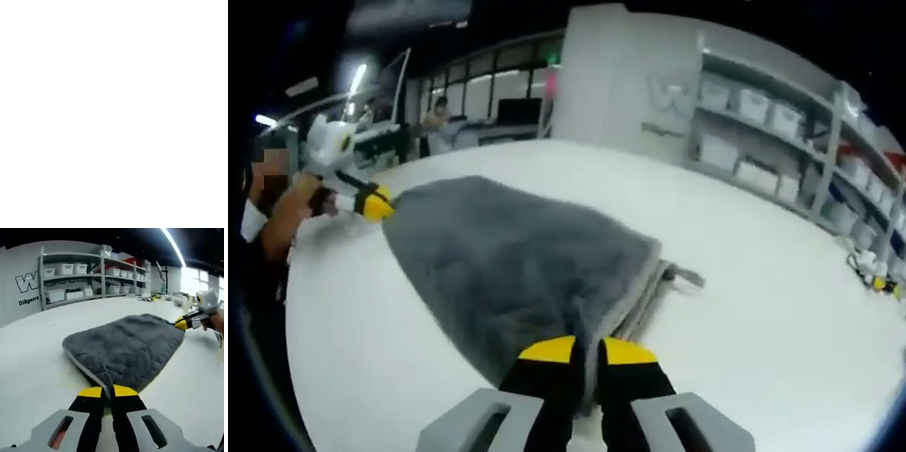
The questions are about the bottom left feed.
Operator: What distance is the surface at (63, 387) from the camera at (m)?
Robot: 0.133 m
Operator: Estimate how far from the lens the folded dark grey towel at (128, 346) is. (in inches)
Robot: 7.4 in
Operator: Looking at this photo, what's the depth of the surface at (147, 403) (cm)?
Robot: 11.1 cm
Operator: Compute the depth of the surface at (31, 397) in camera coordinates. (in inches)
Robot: 4.0 in
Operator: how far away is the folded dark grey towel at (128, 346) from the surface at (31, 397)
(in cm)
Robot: 19.4 cm
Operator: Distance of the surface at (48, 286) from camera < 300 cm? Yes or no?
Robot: yes
